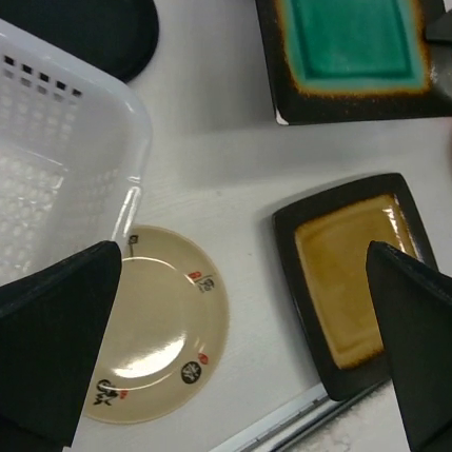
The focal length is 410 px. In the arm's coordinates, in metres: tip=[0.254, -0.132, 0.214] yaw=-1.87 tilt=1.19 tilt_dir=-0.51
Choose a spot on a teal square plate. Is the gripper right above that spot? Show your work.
Teal square plate: at (345, 12)
Spot straight below the gripper: (130, 283)
Offset right in the image: about 0.138 m
Offset up in the image: about 0.221 m
Image right, in the arm's axes = (cos(yaw), sin(yaw)) = (cos(-1.87), sin(-1.87)) = (-0.295, -0.956)
Image up, in the arm's axes = (-sin(yaw), cos(yaw)) = (0.956, -0.295)
Move = offset right * image right + offset up * image up = 0.138 * (-0.295, -0.956) + 0.221 * (0.956, -0.295) = (0.171, -0.197) m
New position = tip + move = (0.254, -0.132) + (0.171, -0.197) = (0.425, -0.329) m
Length of the move = sqrt(0.171^2 + (-0.197)^2) = 0.261 m
Lined up (within 0.02 m)? 0.261 >= 0.02, so no
